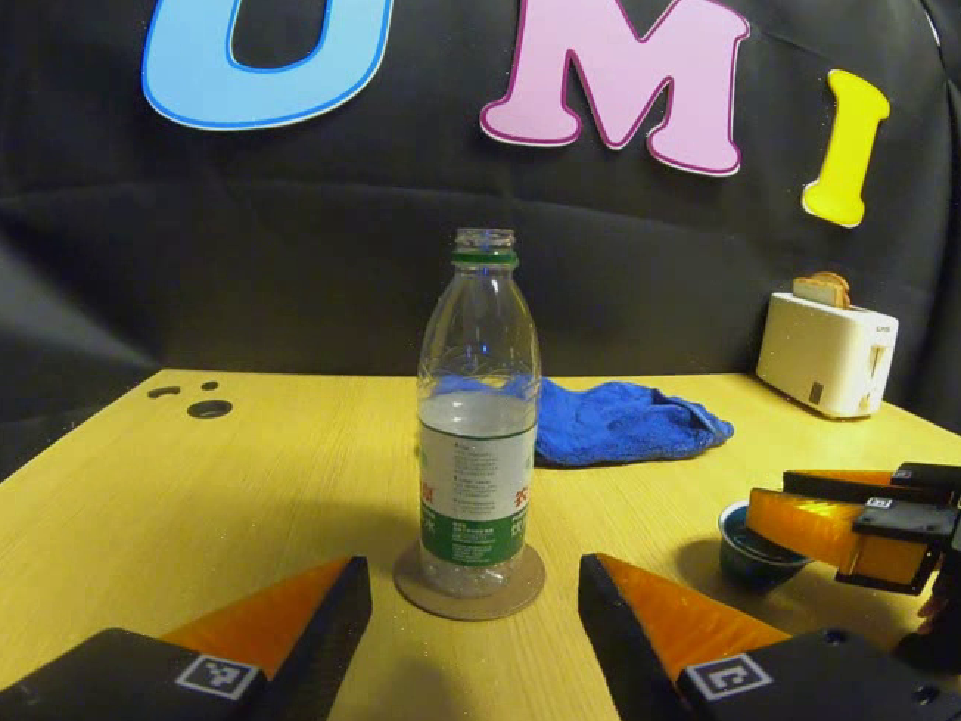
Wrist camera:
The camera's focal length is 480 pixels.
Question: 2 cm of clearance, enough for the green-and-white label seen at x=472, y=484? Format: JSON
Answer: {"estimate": false}

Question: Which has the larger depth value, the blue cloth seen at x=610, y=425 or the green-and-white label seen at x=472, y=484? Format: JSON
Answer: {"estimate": "blue cloth"}

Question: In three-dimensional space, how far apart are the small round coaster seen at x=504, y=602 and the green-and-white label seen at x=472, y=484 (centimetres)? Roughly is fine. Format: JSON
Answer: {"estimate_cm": 10}

